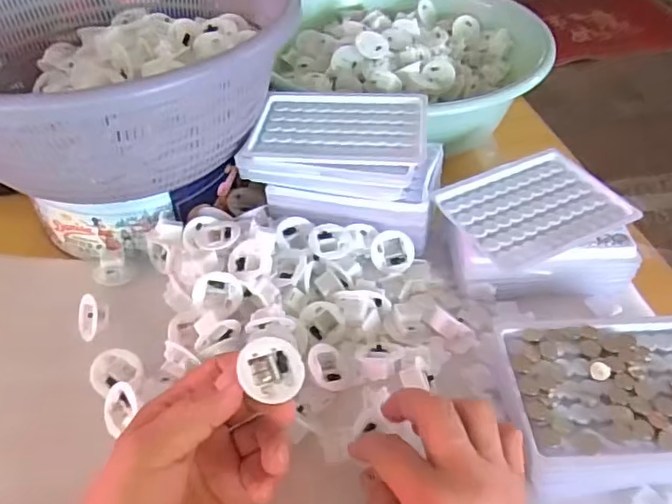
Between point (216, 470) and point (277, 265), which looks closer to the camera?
point (216, 470)

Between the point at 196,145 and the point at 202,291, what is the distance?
0.100m

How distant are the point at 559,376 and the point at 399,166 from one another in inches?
6.79

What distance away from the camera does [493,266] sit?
0.399 metres

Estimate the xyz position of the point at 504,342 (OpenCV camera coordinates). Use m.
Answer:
(0.107, 0.057, 0.363)

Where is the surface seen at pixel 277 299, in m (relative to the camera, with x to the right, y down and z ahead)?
(-0.039, 0.032, 0.386)

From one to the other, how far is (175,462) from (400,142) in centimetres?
27.0

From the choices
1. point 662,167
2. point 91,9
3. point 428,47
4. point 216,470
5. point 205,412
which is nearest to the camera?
point 205,412

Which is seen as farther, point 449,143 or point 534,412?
point 449,143

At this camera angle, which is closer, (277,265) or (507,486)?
(507,486)

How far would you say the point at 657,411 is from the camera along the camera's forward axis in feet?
1.058

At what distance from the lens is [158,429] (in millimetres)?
265

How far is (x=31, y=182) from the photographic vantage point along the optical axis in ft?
1.283

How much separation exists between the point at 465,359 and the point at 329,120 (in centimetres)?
20.8

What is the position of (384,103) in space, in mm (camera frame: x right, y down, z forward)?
(39, -120, 463)

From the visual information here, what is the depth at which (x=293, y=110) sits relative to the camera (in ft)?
1.504

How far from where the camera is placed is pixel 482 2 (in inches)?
25.66

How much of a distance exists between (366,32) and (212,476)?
442 mm

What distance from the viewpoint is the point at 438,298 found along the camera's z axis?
43.1 cm

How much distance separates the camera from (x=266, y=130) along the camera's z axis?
0.440m

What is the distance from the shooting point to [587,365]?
35.0cm

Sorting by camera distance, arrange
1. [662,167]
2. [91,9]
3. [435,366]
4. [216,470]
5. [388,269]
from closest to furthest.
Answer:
1. [216,470]
2. [435,366]
3. [388,269]
4. [91,9]
5. [662,167]

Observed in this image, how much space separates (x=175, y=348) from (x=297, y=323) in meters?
0.081
